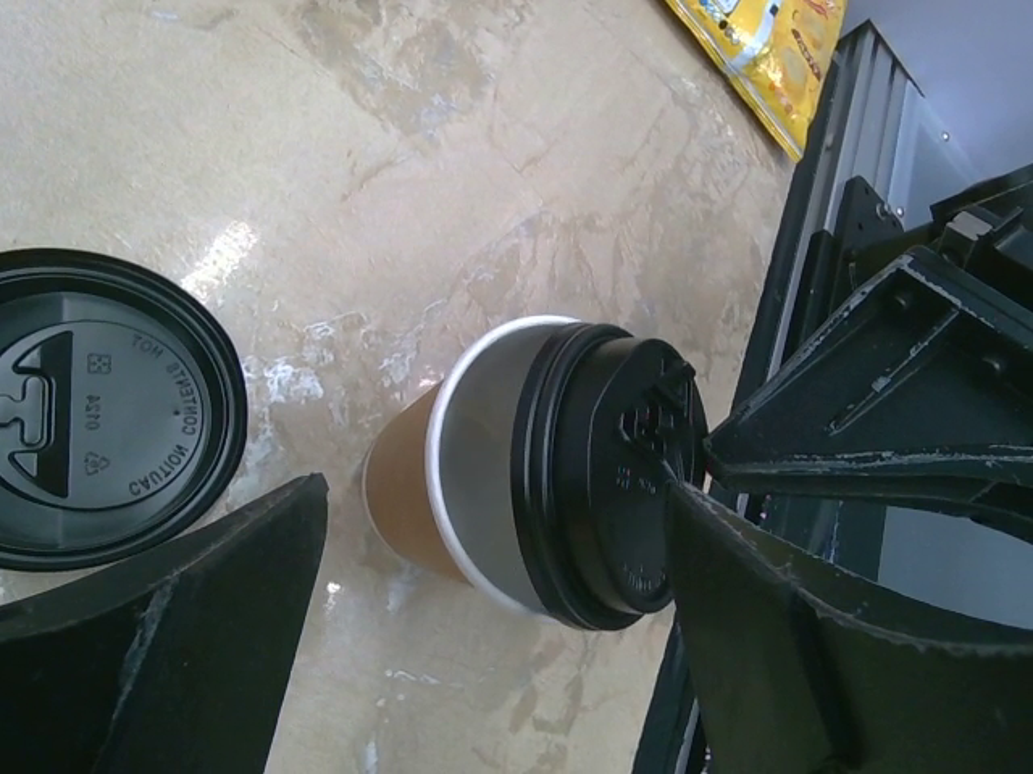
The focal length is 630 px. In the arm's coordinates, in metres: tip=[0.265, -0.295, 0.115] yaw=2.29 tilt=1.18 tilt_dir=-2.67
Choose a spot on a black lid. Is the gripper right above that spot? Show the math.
Black lid: pixel (610, 426)
Where the gripper would land: (461, 502)
Error right in the picture ≈ 0.027 m
Error up in the picture ≈ 0.017 m
Picture right, in the arm's axes = (cos(yaw), sin(yaw)) = (cos(2.29), sin(2.29)) = (-0.659, 0.752)
Picture up, in the arm's axes = (-sin(yaw), cos(yaw)) = (-0.752, -0.659)
Move = error right × picture right + error up × picture up = 0.027 × (-0.659, 0.752) + 0.017 × (-0.752, -0.659) = (-0.031, 0.009) m
New position = tip + move = (0.265, -0.295) + (-0.031, 0.009) = (0.234, -0.286) m
Distance to move = √((-0.031)² + 0.009²) = 0.032 m
Lined up (within 0.02 m)? 0.032 ≥ 0.02, so no
